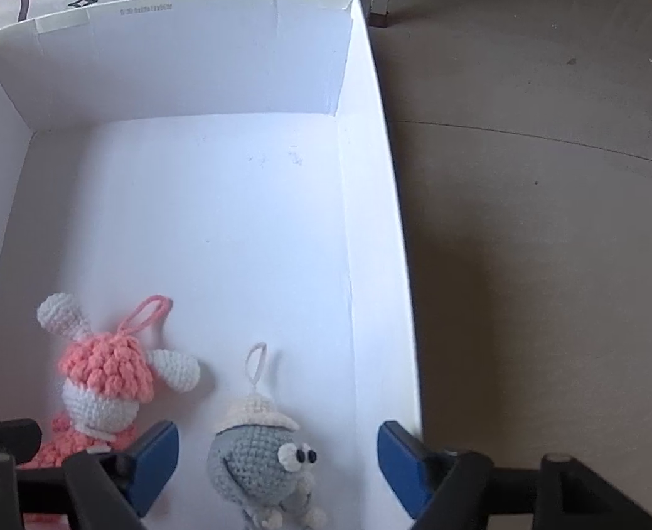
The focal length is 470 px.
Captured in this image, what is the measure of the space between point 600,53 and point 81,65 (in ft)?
2.809

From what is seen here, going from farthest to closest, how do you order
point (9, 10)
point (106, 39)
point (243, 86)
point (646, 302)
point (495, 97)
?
point (495, 97) > point (646, 302) > point (9, 10) > point (243, 86) > point (106, 39)

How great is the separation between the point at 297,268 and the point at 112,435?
15.5cm

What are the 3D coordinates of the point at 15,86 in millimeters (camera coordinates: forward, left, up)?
(277, 231, 143)

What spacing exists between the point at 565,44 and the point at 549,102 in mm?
196

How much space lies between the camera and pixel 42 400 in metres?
0.245

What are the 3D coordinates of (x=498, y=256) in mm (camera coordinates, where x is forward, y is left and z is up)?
(504, -197, 12)

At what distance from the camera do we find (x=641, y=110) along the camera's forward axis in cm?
66.2

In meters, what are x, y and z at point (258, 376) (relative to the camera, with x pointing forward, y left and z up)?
(0.269, 0.040, -0.066)

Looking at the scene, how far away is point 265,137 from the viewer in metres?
0.340

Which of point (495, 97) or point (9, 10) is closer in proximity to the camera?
point (9, 10)

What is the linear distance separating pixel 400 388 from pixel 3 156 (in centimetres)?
32.4

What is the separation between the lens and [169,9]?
257 millimetres

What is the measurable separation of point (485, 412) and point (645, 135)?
57.8cm

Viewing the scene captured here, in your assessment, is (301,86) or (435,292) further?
(435,292)

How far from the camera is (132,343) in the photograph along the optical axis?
0.243 metres

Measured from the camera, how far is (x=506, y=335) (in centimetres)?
47.0

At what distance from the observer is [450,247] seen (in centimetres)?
50.2

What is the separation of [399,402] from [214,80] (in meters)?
0.268

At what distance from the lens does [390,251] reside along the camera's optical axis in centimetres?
19.6

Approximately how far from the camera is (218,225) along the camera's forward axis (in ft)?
1.017

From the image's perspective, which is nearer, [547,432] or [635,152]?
[547,432]

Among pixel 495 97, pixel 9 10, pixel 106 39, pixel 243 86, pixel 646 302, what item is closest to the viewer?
pixel 106 39
